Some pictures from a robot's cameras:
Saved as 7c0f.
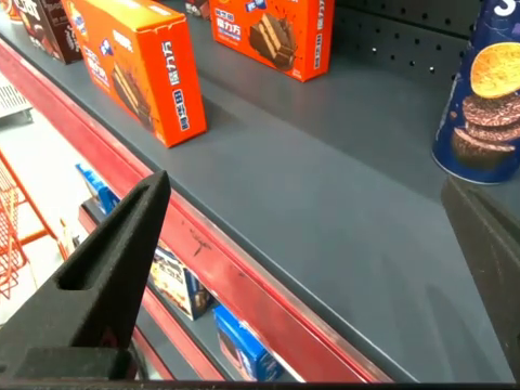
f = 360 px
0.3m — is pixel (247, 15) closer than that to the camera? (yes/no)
No
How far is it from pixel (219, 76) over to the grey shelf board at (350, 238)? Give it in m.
0.269m
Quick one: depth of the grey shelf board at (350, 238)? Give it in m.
0.252m
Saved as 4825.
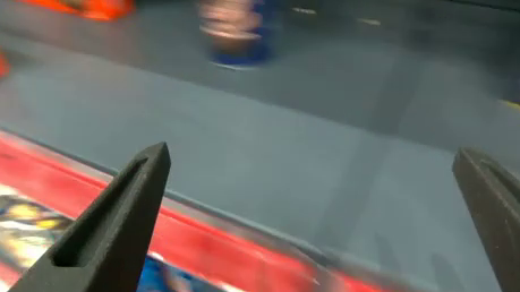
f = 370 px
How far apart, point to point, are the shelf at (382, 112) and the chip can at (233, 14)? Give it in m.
0.149m
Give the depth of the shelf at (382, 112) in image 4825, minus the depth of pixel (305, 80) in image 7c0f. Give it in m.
-0.101m
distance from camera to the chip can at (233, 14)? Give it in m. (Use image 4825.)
0.318m
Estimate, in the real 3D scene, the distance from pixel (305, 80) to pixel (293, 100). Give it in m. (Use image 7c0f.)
0.039m
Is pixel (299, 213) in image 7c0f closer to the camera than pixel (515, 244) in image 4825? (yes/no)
No
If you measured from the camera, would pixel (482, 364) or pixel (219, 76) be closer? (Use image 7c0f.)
Pixel (482, 364)
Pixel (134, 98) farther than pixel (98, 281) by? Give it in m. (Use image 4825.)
0.274m
